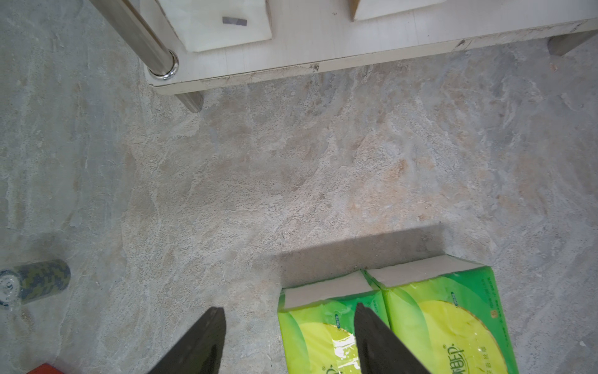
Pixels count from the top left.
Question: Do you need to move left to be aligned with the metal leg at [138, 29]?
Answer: yes

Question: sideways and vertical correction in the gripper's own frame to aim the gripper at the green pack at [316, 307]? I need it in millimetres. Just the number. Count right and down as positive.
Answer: [22, 74]

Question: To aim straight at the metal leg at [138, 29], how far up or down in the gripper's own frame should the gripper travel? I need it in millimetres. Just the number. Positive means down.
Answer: -122

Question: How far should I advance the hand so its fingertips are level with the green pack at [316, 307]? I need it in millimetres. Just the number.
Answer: 59

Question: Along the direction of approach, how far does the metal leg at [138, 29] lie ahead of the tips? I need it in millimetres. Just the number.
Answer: 133

